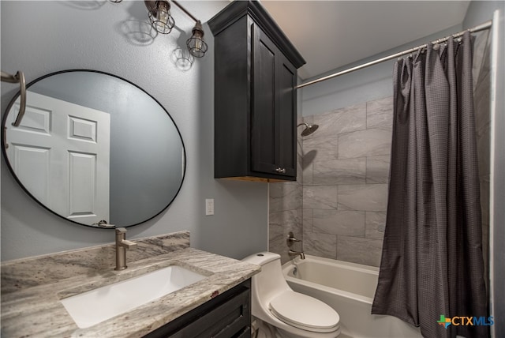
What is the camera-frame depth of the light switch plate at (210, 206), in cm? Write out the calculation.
Opposite edges: (209, 198), (209, 215)
Actual span parallel to the image plane ≈ 11.3 cm
Span in the image = 215 - 198 = 17 px
Focal length ≈ 210 px
Distance = focal length · actual span / span in the image = 210 · 11.3 / 17 = 139.6 cm
